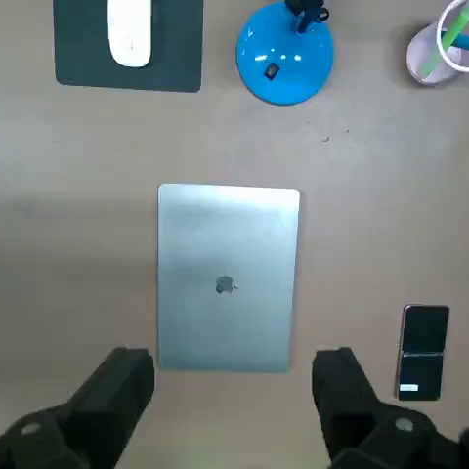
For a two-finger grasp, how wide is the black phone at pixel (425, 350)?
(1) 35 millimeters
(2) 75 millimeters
2
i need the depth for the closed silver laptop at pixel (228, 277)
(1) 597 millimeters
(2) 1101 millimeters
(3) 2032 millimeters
1
